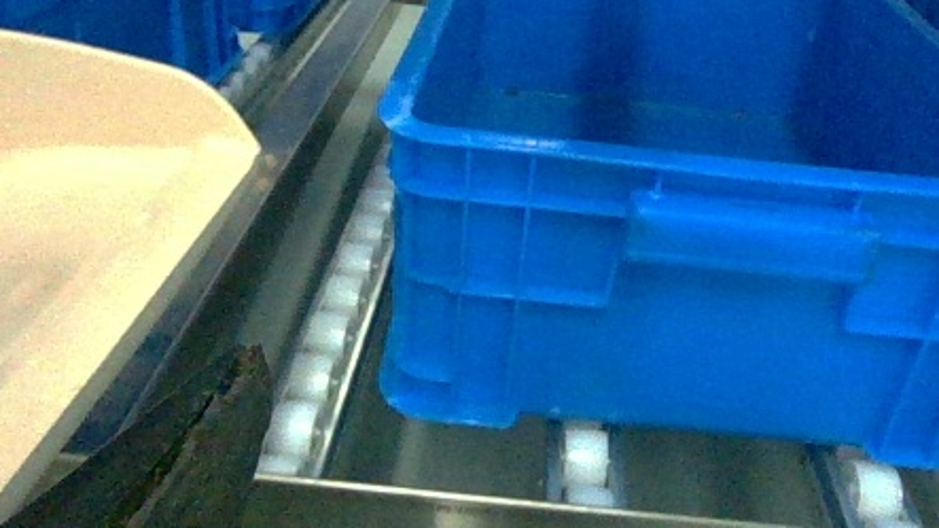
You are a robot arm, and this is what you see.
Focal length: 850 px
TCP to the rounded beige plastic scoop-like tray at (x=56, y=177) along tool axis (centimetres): 17.3
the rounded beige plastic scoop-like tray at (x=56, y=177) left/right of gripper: left
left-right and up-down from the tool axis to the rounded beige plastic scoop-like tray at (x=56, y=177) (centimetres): 17.8 left, then 8.3 down
